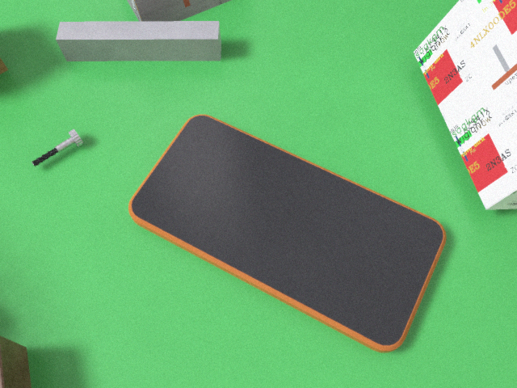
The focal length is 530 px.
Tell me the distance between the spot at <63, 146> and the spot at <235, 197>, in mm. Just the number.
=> 99
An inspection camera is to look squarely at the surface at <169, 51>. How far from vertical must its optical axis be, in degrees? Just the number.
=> 90
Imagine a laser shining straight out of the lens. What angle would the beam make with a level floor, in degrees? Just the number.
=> 64
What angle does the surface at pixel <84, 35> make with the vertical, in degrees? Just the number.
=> 89
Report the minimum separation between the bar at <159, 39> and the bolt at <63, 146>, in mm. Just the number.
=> 52
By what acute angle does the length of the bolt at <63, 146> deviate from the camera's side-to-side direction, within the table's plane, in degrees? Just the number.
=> 38
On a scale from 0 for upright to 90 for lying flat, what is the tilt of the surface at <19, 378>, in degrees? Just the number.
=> 0
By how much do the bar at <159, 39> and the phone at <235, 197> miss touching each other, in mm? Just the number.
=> 43
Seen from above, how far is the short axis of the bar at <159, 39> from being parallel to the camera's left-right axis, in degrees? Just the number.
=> 88
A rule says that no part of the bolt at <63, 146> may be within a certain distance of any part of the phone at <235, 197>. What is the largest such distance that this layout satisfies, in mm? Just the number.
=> 43
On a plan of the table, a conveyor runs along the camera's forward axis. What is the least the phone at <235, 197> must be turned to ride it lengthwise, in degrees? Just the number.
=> 60
